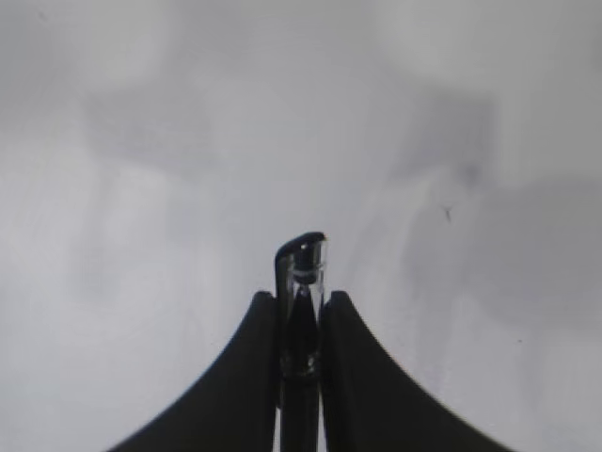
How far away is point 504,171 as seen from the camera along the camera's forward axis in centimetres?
17.8

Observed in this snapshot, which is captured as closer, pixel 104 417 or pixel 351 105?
pixel 351 105

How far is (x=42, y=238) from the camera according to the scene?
7.48 inches

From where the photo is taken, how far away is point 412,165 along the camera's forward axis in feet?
0.588

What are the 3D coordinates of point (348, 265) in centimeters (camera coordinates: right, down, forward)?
(1.8, 2.3, 18.5)

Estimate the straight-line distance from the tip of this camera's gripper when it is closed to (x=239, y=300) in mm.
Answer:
73

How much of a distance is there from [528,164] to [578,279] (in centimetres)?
5.0

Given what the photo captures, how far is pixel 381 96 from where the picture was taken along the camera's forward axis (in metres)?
0.176

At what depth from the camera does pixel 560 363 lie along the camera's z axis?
0.186 metres

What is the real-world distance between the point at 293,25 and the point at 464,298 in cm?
12.5

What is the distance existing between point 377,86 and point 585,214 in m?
0.094

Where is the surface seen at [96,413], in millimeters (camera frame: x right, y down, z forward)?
(-87, 87, 197)

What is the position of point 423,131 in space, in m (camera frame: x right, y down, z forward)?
(0.046, -0.029, 0.177)

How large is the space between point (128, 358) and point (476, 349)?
0.468ft

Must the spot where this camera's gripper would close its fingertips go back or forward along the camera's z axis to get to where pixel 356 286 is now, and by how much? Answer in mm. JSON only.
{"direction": "forward", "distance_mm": 65}

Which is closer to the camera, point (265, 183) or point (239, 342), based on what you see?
point (239, 342)

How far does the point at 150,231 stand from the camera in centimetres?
18.7

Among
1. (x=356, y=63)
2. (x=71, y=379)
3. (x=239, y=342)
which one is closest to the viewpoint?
(x=239, y=342)

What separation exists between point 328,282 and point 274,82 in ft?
0.269

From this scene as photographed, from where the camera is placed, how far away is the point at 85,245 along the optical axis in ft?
0.621

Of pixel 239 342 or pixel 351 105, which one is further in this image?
pixel 351 105

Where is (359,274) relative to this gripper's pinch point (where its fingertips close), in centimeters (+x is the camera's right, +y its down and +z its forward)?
(2.4, 0.1, 6.4)

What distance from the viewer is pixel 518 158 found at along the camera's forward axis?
0.177 m

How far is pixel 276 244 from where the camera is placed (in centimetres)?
18.5

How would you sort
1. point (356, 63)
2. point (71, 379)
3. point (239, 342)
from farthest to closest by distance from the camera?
point (71, 379) > point (356, 63) > point (239, 342)

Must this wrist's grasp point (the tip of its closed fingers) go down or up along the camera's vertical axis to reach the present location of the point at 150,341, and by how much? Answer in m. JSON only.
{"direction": "down", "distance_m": 0.030}

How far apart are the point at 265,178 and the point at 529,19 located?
11.4 cm
